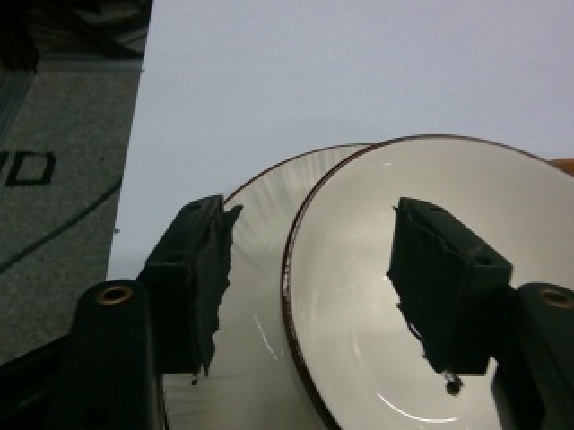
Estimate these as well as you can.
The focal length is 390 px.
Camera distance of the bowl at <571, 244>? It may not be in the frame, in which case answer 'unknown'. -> The bowl at <571, 244> lies at roughly 16.5cm from the camera.
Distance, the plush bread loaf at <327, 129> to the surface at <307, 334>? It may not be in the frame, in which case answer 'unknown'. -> unknown
